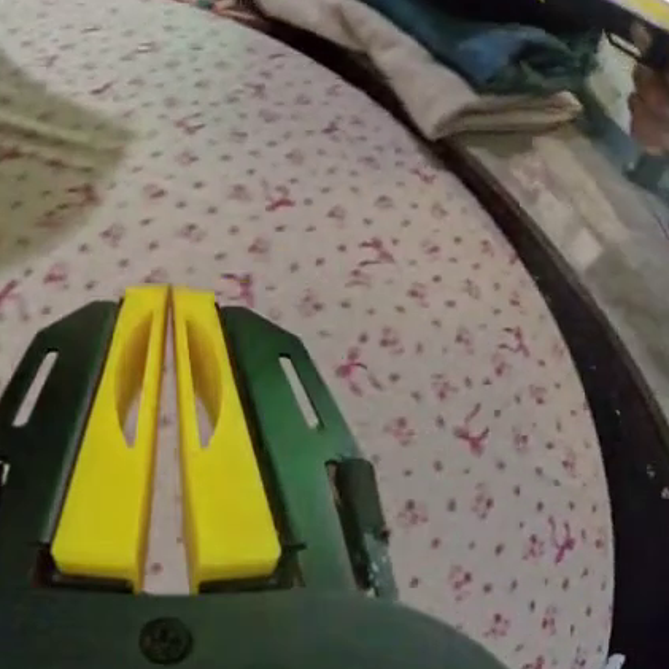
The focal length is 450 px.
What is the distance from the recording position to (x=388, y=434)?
0.27 meters

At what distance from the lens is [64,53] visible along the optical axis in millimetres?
323

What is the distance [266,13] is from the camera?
448 mm

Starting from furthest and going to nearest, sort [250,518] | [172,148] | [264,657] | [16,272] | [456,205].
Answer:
[456,205] > [172,148] > [16,272] > [250,518] > [264,657]

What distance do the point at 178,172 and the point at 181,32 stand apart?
23.3cm

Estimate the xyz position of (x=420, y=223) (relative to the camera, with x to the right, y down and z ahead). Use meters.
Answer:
(0.072, -0.087, 0.364)

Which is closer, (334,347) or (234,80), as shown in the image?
(334,347)

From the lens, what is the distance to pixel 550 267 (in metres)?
0.38

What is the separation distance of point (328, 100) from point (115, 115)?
0.677ft

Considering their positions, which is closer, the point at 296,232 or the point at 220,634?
the point at 220,634

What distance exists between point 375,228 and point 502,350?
0.13m

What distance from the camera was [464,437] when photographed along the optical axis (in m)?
0.29

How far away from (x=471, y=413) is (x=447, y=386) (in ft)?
0.08

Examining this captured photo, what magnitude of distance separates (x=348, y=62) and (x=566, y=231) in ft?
0.91

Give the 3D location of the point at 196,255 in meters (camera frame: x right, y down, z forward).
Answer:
(-0.086, -0.051, 0.271)

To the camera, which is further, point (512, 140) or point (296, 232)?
point (512, 140)

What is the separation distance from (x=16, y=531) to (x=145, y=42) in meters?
0.48

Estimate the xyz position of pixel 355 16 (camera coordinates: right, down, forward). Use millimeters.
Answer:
(43, -307, 385)

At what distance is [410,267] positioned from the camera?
1.101ft

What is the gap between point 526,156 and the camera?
17.62 inches

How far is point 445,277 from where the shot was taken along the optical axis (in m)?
0.35

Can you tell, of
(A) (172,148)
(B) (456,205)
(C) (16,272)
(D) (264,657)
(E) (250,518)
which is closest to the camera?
(D) (264,657)

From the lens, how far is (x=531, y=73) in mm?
411
